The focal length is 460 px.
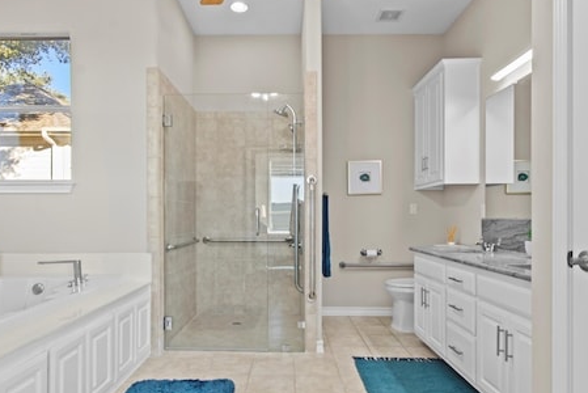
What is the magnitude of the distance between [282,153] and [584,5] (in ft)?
7.67

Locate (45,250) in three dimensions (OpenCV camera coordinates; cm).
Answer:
(-174, 38, 314)

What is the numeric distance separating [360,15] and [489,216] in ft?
6.82

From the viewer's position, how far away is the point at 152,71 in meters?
3.20

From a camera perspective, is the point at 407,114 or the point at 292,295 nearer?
the point at 292,295

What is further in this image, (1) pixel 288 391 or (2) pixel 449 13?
(2) pixel 449 13

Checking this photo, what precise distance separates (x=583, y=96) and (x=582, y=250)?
476mm

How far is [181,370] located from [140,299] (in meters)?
0.54

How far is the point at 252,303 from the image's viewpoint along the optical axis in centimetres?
358

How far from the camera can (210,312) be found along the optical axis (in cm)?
362

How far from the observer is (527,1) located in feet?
10.0

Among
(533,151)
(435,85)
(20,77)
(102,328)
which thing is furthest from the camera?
(435,85)

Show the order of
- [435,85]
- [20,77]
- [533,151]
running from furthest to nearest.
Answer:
[435,85], [20,77], [533,151]

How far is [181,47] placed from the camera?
405cm

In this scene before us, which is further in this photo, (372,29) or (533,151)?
(372,29)

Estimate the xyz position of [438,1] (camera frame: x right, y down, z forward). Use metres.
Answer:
(1.21, -1.64, 3.92)

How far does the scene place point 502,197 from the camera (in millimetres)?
3376

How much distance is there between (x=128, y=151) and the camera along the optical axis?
10.4ft

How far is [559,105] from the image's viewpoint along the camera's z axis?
5.07 feet

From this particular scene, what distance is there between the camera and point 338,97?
4632mm

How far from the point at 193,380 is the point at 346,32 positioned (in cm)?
345

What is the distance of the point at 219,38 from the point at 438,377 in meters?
3.67

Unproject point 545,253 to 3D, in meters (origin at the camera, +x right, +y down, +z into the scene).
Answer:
(0.89, 0.20, 1.67)
